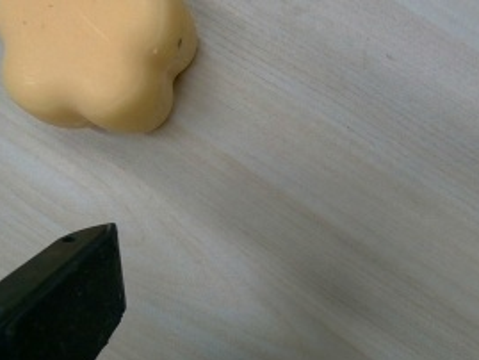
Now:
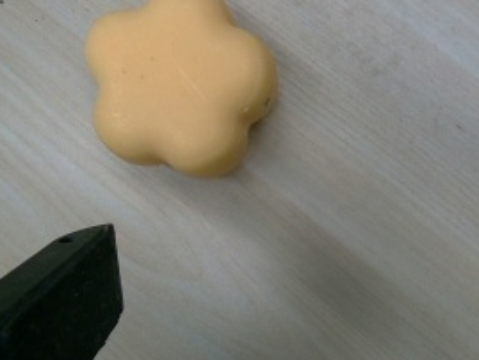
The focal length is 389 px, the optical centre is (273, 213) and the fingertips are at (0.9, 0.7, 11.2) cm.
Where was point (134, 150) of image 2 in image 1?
[46, 105]
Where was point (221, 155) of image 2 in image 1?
[135, 100]
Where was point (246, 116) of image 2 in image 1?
[159, 60]
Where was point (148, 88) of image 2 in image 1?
[51, 36]
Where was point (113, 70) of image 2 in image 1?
[13, 22]
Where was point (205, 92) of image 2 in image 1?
[109, 34]
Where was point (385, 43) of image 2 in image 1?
out of view
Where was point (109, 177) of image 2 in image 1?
[43, 149]
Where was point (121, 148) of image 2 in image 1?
[33, 104]
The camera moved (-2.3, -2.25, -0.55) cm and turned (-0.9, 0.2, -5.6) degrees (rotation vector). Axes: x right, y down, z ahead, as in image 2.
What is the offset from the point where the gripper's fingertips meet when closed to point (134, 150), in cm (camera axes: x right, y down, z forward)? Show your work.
Same point in image 1: (46, 105)
Lens distortion: small
With the camera's turn undone = (46, 105) rotated by (0.9, -0.2, 5.6) degrees = (55, 76)
Parallax in x = 55 − 134 = -79 px
Pixels from centre = 55 − 273 = -218 px
Depth = (focal length × move right − pixels from centre × move ahead) ÷ parallax = (389 × (-2.3) − (-218) × (-0.55)) ÷ (-79) = (-894.7 − 119.9) ÷ (-79) = -1014.6 ÷ (-79) = 12.8 cm
Right of the camera = (x − centre x) × depth ÷ focal length = (134 − 273) × 12.8 ÷ 389 = -4.6 cm
Down from the camera = (y − centre y) × depth ÷ focal length = (150 − 213) × 12.8 ÷ 389 = -2.1 cm
From the fingertips = (right, down, depth) − fingertips = (-4.6, -2.1, 12.8) − (0.9, 0.7, 11.2) = (-5.5, -2.8, 1.6) cm
Between the fingers? no
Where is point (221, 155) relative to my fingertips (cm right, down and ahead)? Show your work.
Same point in image 1: (135, 100)
Lens distortion: small
With the camera's turn undone = (135, 100) rotated by (0.9, -0.2, 5.6) degrees = (145, 80)
Parallax in x = 145 − 221 = -76 px
Pixels from centre = 145 − 273 = -128 px
Depth = (focal length × move right − pixels from centre × move ahead) ÷ parallax = (389 × (-2.3) − (-128) × (-0.55)) ÷ (-76) = (-894.7 − 70.4) ÷ (-76) = -965.1 ÷ (-76) = 12.7 cm
Right of the camera = (x − centre x) × depth ÷ focal length = (221 − 273) × 12.7 ÷ 389 = -1.7 cm
Down from the camera = (y − centre y) × depth ÷ focal length = (155 − 213) × 12.7 ÷ 389 = -1.9 cm
From the fingertips = (right, down, depth) − fingertips = (-1.7, -1.9, 12.7) − (0.9, 0.7, 11.2) = (-2.6, -2.6, 1.5) cm
Between the fingers? no
